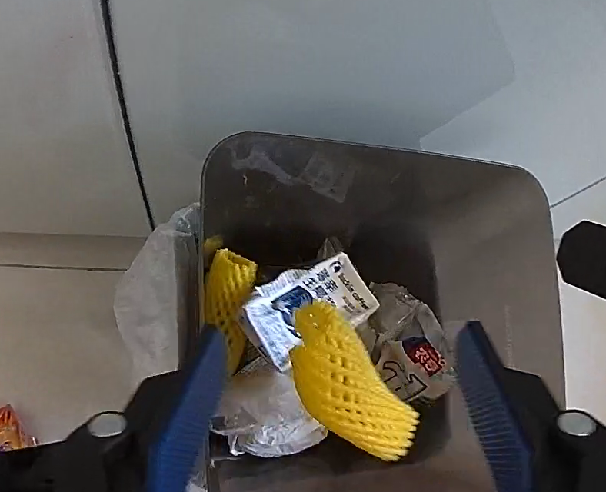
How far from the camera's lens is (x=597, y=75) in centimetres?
19.1

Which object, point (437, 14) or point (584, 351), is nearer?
point (437, 14)

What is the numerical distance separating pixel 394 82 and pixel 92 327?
1.202 feet

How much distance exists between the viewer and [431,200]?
0.27 meters

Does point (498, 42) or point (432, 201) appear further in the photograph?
point (432, 201)

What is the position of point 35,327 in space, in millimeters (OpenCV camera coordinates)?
(-264, 84, 409)

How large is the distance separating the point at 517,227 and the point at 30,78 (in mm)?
256

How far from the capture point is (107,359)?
1.388ft

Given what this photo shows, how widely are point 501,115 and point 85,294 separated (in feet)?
1.29

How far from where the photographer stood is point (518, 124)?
0.797 feet

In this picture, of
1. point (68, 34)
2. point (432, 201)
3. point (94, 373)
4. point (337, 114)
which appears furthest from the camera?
point (94, 373)

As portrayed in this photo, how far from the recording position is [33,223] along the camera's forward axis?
1.179 ft

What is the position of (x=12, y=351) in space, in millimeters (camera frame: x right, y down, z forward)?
(-288, 108, 397)

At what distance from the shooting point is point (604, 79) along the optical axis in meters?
0.19

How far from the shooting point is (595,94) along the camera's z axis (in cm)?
21.0

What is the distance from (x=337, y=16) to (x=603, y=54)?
12.8cm

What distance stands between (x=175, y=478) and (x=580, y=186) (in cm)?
38.8

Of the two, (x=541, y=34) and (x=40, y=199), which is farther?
(x=40, y=199)

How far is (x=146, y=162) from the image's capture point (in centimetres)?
26.3

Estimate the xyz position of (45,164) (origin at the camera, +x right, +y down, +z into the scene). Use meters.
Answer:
(-0.157, -0.046, 0.254)

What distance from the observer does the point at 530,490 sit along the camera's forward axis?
64 millimetres

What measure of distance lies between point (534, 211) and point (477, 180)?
35mm

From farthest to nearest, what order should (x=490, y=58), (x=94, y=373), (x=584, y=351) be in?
(x=584, y=351)
(x=94, y=373)
(x=490, y=58)
